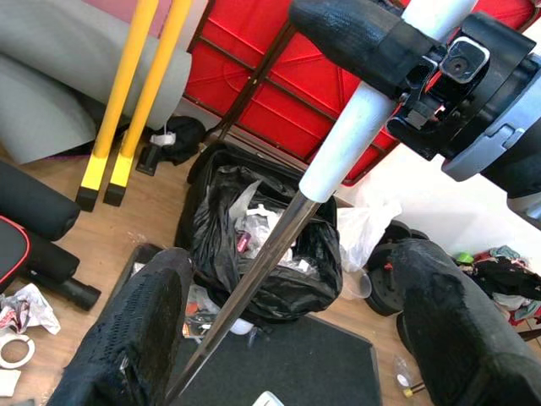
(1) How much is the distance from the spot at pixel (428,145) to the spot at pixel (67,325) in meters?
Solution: Roughly 0.913 meters
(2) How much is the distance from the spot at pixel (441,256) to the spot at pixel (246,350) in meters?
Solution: Roughly 1.016 meters
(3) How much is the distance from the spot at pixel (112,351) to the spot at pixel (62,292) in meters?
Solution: Roughly 0.898 meters
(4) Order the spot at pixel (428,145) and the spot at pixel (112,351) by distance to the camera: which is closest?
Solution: The spot at pixel (112,351)
